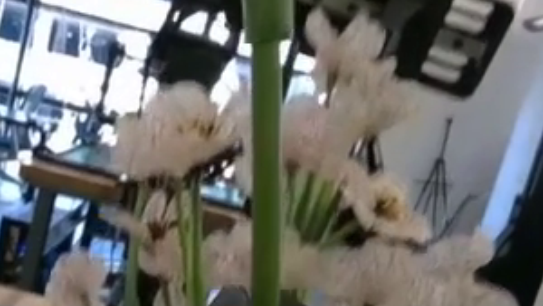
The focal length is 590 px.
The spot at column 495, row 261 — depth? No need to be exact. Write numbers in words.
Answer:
Sixty-five centimetres.
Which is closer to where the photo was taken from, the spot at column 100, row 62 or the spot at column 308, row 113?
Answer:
The spot at column 308, row 113.
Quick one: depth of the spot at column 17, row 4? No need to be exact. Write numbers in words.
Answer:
Three hundred seventy-eight centimetres.
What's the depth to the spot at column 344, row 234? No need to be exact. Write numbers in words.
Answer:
Eighteen centimetres.
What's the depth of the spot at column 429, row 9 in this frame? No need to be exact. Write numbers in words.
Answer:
Thirty-three centimetres.
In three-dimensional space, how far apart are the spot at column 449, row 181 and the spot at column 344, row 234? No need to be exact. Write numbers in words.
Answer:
Four hundred thirty-three centimetres.
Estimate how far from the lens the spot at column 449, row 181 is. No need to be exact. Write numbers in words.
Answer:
Four hundred thirty-two centimetres.
